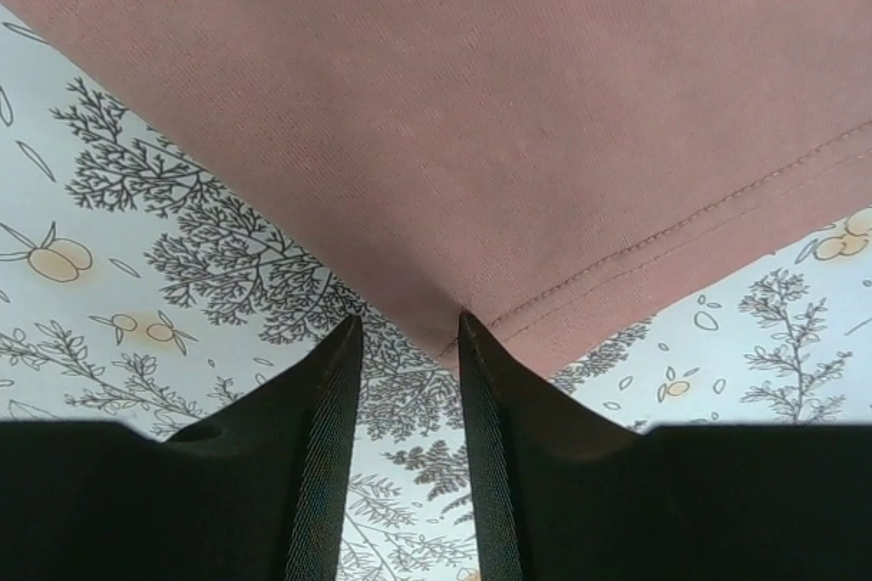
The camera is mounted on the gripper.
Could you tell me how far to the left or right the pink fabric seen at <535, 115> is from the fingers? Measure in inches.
Right by 1.0 in.
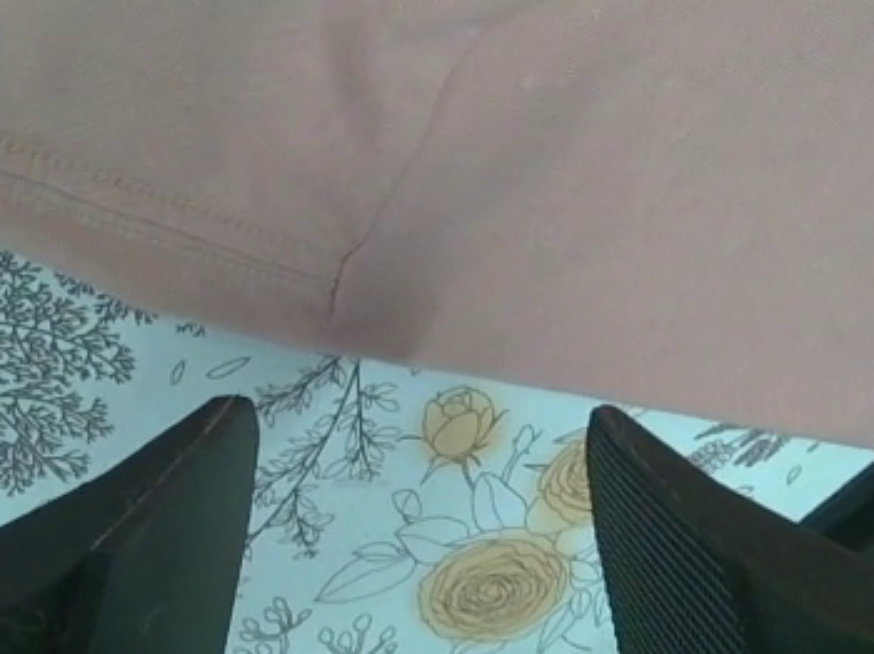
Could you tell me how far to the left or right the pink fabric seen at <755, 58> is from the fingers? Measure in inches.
Right by 2.5 in.
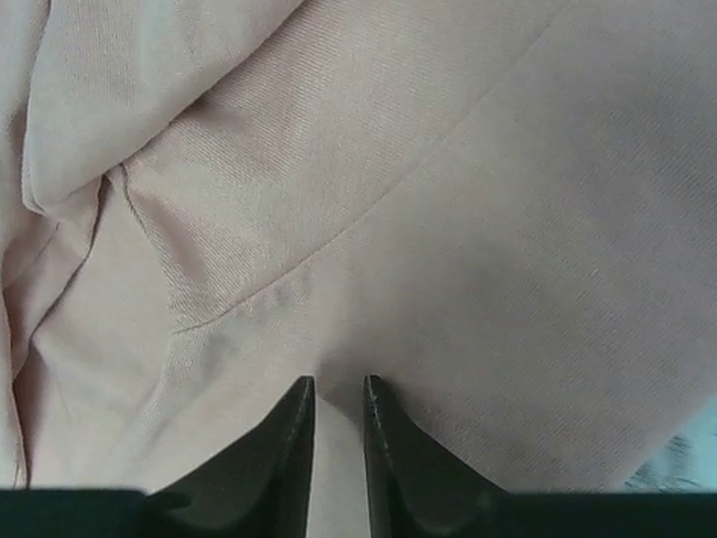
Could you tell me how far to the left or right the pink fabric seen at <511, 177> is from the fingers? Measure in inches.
Right by 1.5 in.
